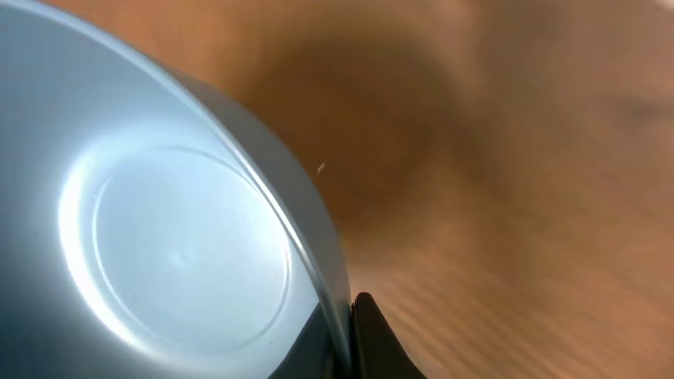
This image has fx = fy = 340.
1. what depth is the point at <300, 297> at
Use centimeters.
12.8
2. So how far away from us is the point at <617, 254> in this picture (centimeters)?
24.2
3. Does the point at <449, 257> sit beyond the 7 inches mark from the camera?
yes
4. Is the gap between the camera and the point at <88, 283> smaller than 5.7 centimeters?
no
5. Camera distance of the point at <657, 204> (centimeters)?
24.2
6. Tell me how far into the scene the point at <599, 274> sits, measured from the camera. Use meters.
0.242
